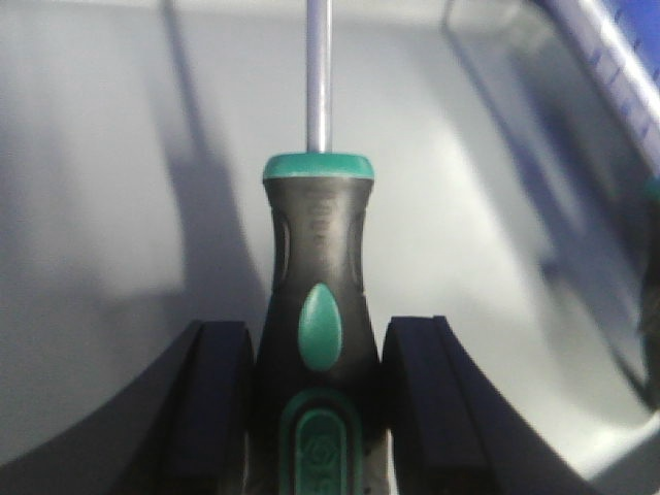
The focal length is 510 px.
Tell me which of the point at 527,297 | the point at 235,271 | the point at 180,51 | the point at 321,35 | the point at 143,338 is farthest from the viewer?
the point at 527,297

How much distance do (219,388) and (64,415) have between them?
6.7cm

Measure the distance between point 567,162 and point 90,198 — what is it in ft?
0.776

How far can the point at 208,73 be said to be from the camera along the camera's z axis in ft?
0.644

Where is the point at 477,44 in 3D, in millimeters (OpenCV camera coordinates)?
(89, -102, 285)

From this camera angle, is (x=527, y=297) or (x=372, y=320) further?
(x=527, y=297)

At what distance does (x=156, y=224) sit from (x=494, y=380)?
137 millimetres

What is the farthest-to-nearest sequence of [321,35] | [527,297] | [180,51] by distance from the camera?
[527,297]
[180,51]
[321,35]

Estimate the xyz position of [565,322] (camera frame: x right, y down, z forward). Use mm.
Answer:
(109, 42, 226)

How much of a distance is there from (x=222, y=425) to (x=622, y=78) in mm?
324

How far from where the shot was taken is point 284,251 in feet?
0.342

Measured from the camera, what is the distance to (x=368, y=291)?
0.613 ft

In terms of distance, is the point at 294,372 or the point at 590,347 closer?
the point at 294,372

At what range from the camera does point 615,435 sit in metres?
0.201

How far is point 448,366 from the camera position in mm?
93

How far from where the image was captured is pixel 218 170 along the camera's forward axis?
0.180 meters

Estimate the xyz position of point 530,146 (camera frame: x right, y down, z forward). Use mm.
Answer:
(110, -42, 267)

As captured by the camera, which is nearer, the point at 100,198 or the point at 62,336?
the point at 62,336

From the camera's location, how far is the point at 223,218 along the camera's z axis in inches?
6.81

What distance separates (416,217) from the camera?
212 millimetres

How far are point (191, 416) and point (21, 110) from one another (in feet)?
0.403

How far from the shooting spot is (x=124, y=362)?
0.463 feet
